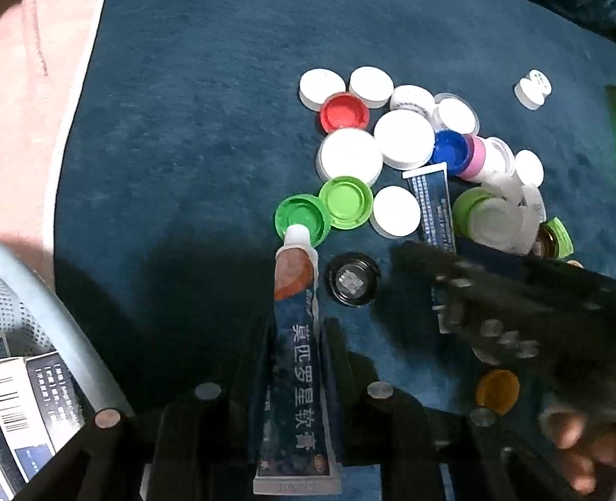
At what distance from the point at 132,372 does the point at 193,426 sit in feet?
0.40

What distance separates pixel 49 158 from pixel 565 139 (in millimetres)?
430

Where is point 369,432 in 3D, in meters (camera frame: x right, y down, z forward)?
(0.015, 0.044, 0.071)

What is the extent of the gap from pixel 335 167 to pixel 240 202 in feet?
0.19

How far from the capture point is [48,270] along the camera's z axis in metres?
0.16

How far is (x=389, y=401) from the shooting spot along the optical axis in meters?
0.08

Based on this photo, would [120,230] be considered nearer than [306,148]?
Yes

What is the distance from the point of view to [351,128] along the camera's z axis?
19.3cm

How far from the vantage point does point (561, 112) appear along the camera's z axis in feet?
0.80

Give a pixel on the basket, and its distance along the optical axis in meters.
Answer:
(27,273), 0.093 meters

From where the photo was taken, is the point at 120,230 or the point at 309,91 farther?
the point at 309,91

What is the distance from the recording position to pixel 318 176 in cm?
19.9

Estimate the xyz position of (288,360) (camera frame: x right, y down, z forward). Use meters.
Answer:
(-0.006, 0.037, 0.109)

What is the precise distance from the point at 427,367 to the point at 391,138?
141mm

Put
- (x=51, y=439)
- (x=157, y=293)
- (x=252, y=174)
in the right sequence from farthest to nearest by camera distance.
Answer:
(x=252, y=174)
(x=157, y=293)
(x=51, y=439)

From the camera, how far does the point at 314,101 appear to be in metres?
0.20

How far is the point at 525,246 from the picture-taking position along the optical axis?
176 mm

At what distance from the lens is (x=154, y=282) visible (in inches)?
6.80
